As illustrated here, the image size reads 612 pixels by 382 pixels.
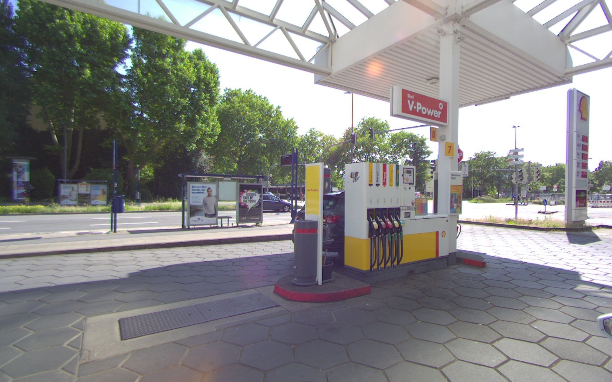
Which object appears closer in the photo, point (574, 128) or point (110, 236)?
point (110, 236)

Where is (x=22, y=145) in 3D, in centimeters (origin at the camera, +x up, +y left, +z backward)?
(531, 3302, -3630)

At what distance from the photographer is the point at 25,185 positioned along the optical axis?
102ft

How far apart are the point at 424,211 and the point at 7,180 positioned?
45813 millimetres

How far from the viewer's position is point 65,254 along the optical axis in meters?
7.03

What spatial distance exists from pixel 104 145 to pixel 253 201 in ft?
116

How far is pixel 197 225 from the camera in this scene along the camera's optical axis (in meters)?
14.0

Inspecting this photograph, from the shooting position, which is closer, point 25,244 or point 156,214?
point 25,244

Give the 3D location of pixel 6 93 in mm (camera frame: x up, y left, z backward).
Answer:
(9097, 28596, -29720)

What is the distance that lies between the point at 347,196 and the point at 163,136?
40327mm

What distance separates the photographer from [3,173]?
111 ft

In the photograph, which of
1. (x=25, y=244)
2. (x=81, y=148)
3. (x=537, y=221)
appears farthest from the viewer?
(x=81, y=148)

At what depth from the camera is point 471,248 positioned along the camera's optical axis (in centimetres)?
821

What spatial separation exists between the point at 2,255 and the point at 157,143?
122 ft

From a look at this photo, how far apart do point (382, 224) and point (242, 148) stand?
57.4 metres

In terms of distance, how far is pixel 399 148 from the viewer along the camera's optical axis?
227 ft

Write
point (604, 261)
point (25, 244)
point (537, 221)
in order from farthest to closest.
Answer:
point (537, 221) > point (25, 244) > point (604, 261)

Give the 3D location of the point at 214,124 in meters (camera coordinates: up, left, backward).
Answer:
(9.20, 13.01, -43.53)

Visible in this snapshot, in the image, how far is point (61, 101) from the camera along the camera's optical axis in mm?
32274

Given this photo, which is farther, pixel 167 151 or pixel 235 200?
pixel 167 151

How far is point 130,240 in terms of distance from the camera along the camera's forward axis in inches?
371

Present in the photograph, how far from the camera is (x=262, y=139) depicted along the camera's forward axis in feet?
180

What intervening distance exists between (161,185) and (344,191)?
40124 mm
